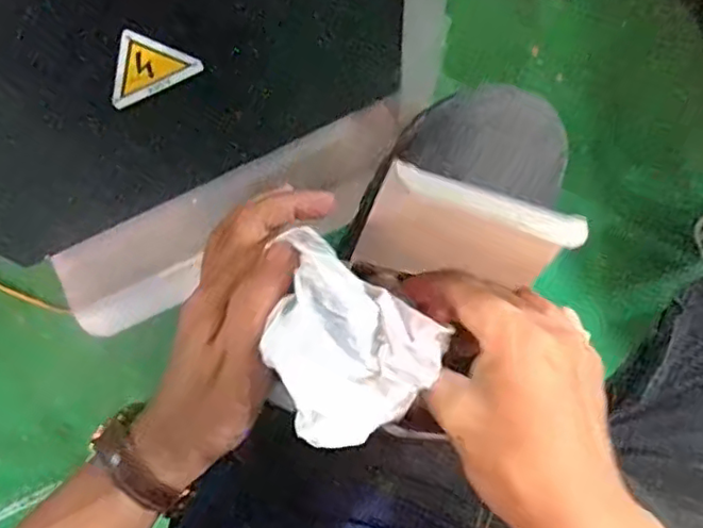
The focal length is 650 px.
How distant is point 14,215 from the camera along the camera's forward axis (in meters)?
1.005

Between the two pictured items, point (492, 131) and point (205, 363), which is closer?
point (205, 363)

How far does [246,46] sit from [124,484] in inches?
25.91

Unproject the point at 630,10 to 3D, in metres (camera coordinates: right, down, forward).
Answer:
(0.545, -0.496, 1.278)

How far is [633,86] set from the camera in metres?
1.316

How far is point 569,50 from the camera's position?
1331mm

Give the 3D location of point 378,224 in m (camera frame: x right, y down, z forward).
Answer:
(0.015, -0.022, 0.358)

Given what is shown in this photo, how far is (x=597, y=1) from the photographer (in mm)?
1283

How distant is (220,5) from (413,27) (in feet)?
0.778

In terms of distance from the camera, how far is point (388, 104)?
99.9 cm

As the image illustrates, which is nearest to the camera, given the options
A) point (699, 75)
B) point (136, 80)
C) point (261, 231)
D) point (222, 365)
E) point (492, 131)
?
point (222, 365)

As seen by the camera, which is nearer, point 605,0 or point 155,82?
point 155,82

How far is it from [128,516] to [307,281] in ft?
0.488

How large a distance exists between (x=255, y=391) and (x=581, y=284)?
96.8 centimetres

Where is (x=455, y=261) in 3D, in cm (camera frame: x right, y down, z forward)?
(5.9, -0.1, 36.7)

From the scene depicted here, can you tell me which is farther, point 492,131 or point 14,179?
point 14,179

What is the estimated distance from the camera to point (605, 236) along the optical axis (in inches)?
47.78

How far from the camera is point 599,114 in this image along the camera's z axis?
132.0cm

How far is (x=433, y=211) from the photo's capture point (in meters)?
0.339

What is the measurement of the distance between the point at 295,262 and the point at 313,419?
0.077 meters

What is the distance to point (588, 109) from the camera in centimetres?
132.4

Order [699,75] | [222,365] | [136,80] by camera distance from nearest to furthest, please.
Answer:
1. [222,365]
2. [136,80]
3. [699,75]

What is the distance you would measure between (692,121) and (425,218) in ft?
3.765
